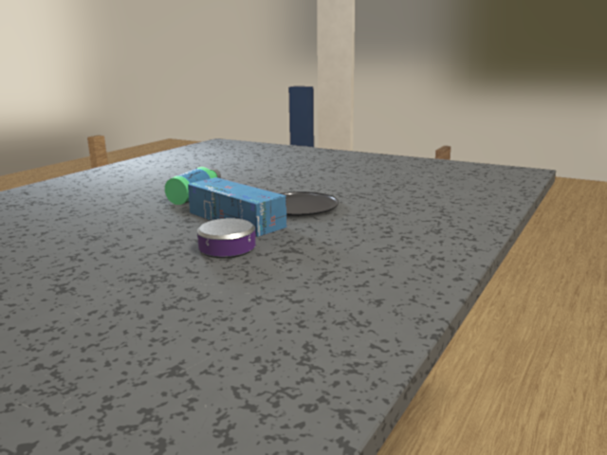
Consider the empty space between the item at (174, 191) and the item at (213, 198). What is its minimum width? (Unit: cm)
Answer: Approx. 4.0 cm
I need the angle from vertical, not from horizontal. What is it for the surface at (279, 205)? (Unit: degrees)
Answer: Approx. 0°
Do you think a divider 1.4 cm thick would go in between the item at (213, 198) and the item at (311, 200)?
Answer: Yes
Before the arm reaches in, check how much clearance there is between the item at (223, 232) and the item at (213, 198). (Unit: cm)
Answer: Approx. 2.2 cm
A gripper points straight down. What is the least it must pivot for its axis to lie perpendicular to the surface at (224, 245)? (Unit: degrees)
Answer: Approx. 90°
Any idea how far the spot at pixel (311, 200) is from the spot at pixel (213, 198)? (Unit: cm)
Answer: Approx. 20.7 cm
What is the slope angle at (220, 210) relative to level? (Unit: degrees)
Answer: Approx. 90°
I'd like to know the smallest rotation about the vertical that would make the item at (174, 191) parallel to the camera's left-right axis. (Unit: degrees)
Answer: Approx. 66°
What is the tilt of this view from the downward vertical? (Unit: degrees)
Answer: Approx. 71°
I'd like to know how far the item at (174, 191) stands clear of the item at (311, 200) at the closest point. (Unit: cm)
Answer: Approx. 12.5 cm
